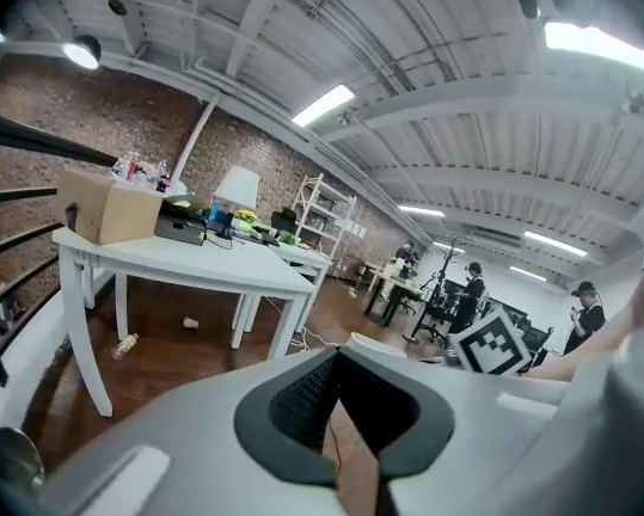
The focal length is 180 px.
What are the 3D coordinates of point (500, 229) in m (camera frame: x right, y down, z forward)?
(3.928, -0.643, 2.944)

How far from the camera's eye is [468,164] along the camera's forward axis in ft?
7.297

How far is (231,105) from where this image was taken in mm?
2373

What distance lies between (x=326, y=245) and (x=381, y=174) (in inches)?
83.50

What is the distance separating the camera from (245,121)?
2.625 meters

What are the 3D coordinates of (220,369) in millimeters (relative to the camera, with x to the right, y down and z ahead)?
(-628, 679, 924)

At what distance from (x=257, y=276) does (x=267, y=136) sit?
339.9cm

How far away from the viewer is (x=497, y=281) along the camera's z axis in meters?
3.808

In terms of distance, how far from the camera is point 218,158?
2625 millimetres

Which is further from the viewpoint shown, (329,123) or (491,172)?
(329,123)

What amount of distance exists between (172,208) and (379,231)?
5369 mm

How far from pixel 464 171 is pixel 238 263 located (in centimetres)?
351.6

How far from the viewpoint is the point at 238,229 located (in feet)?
4.222

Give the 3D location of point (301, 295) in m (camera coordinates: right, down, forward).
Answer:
(-0.079, 0.145, 0.686)

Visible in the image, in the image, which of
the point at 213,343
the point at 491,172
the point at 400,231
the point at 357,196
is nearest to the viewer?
the point at 213,343

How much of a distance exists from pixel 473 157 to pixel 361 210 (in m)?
2.978

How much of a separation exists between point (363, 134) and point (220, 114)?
2533 mm

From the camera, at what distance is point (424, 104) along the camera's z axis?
1.374 m

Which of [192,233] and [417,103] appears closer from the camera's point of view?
[192,233]

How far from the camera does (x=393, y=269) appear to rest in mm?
2946

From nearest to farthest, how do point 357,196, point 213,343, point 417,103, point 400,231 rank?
point 213,343 → point 417,103 → point 357,196 → point 400,231

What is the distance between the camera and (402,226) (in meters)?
5.663

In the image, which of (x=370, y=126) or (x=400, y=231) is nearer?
(x=370, y=126)
